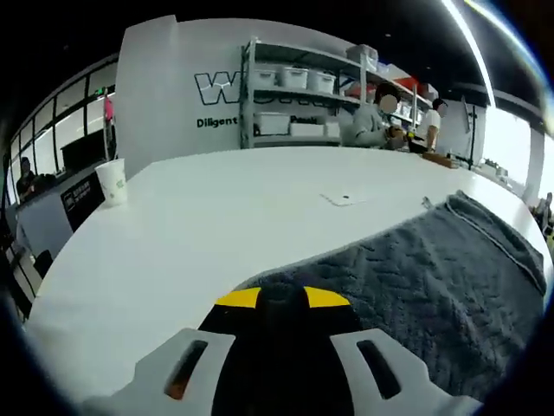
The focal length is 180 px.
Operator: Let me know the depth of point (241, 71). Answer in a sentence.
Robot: The distance between the lens and point (241, 71) is 187.5cm.
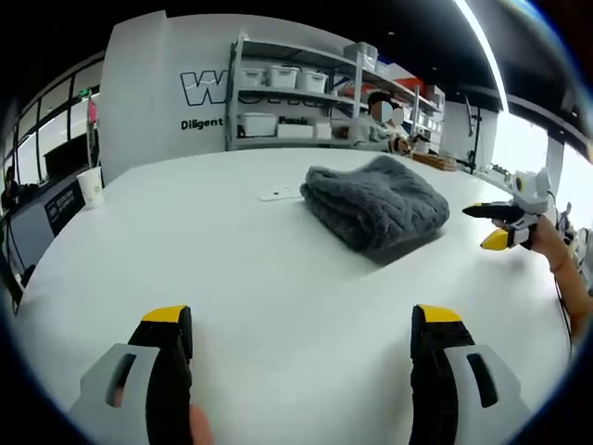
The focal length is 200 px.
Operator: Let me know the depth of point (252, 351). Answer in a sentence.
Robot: The distance between the lens and point (252, 351) is 10.4cm.
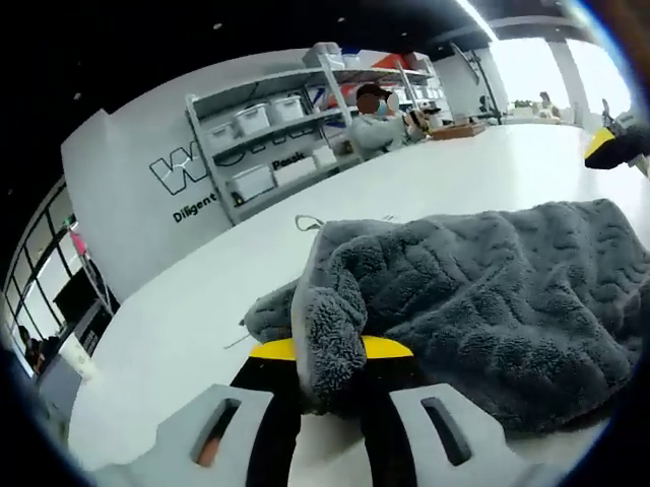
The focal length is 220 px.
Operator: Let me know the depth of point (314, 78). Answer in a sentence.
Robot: The distance between the lens and point (314, 78) is 205.7cm.
